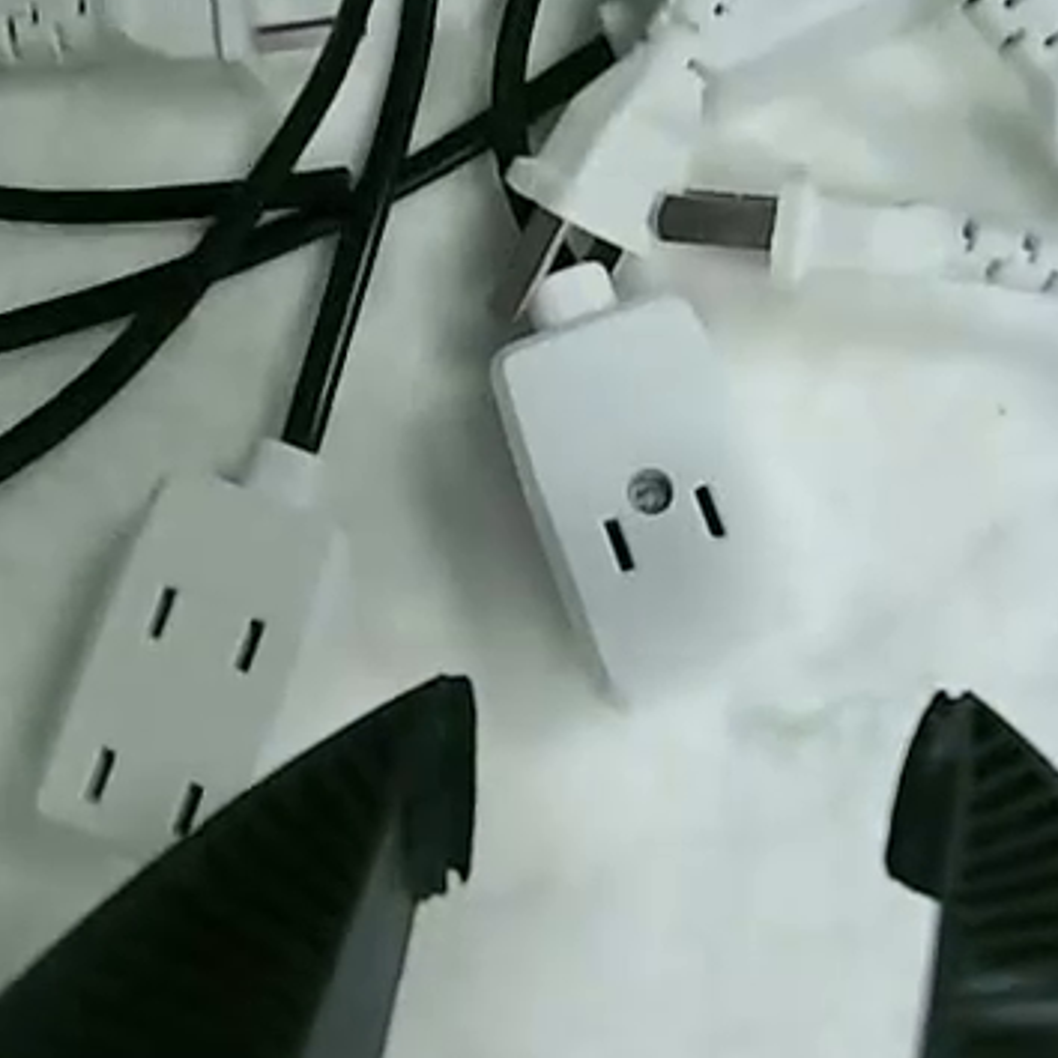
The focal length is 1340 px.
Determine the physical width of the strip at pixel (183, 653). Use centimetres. roughly 2.6 centimetres
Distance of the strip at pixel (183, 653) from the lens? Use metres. roughly 0.170 metres
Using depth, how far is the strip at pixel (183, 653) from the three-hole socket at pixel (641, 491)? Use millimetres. roughly 61 millimetres
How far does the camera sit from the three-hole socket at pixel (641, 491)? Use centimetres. roughly 16.9 centimetres
